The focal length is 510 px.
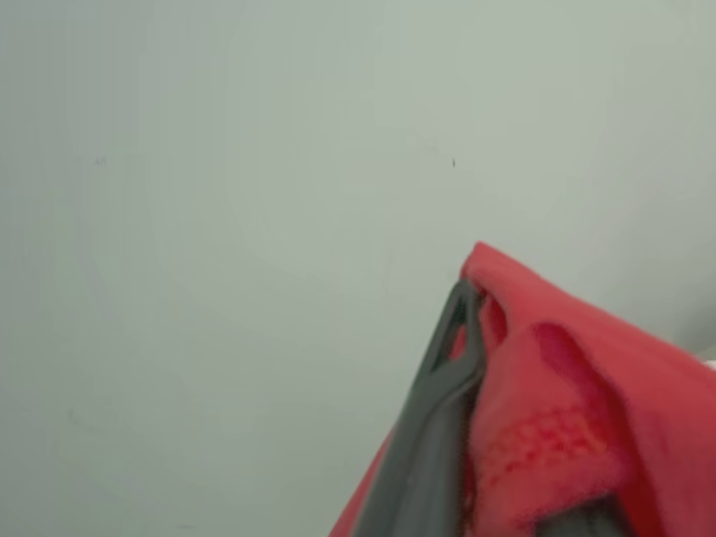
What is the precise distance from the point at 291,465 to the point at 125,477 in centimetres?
17.9

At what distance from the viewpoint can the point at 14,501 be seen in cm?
53.4

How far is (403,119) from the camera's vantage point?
0.575m

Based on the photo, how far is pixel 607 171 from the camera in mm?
746

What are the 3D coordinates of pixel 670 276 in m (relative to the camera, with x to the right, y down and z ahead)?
(0.635, 0.018, 0.933)

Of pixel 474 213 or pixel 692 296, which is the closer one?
pixel 474 213

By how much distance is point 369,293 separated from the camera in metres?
0.631

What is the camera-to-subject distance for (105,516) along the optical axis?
58.0cm

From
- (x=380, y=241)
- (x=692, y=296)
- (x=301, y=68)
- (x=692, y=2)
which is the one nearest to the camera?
(x=301, y=68)

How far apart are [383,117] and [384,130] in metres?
0.015

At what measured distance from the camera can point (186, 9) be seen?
0.460 m

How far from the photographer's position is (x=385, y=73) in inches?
21.57

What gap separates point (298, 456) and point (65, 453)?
242 mm

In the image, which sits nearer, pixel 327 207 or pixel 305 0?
pixel 305 0

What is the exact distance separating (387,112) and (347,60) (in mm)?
71

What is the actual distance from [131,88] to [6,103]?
86 mm

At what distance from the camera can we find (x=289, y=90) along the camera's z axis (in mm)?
516

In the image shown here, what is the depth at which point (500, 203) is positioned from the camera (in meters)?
0.676

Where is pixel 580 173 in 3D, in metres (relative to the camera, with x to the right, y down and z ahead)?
(0.337, -0.147, 0.724)

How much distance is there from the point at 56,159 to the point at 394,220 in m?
0.323

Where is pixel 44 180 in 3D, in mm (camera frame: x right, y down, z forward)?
(-248, -72, 462)

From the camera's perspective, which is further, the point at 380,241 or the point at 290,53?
the point at 380,241

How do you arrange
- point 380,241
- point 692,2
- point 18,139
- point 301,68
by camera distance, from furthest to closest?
point 692,2, point 380,241, point 301,68, point 18,139
